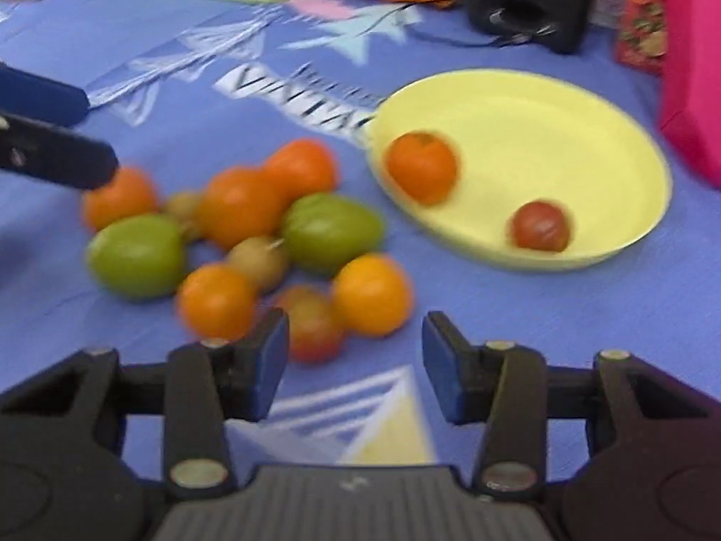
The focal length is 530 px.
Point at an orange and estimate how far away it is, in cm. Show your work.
Pixel: (372, 293)
Opposite edges: (351, 261), (394, 330)
Size in pixels = sqrt((394 - 351)**2 + (330 - 261)**2) = 81 px
Actual size ~ 3.3 cm
Distance from the camera = focal length * actual size / size in pixels = 530 * 3.3 / 81 = 21.6 cm
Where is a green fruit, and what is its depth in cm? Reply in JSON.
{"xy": [135, 258], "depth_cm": 21.2}
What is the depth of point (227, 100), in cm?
37.3
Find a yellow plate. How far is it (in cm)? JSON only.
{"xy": [530, 135], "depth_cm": 34.2}
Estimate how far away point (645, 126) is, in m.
0.341
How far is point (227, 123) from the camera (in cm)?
34.8
